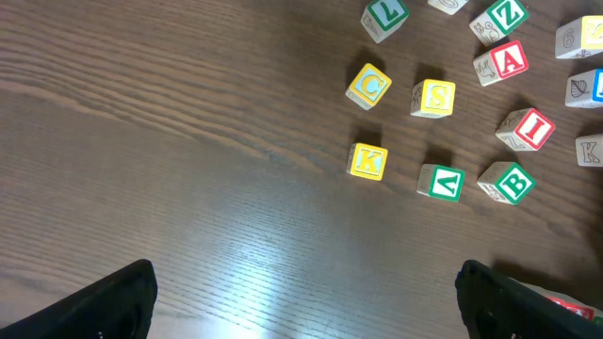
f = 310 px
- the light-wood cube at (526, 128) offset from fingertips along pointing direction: 20.2 centimeters
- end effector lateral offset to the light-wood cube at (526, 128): Right by 20.9 centimeters
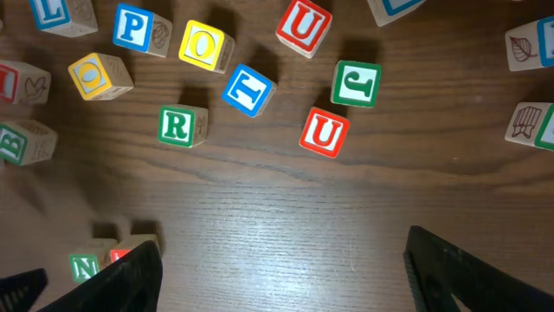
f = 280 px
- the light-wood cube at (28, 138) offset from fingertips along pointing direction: 15.5 centimeters
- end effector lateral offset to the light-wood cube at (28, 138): Left by 21.7 centimeters
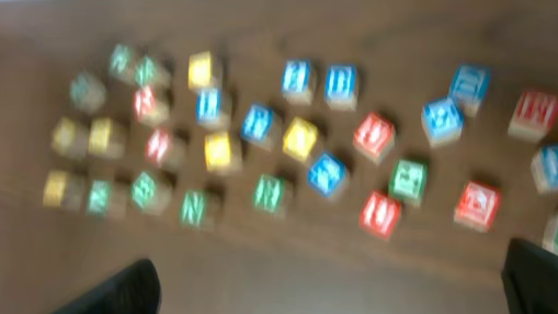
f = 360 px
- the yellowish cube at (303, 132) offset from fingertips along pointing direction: 27.6 centimeters
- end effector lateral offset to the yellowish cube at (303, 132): Left by 1.9 centimeters
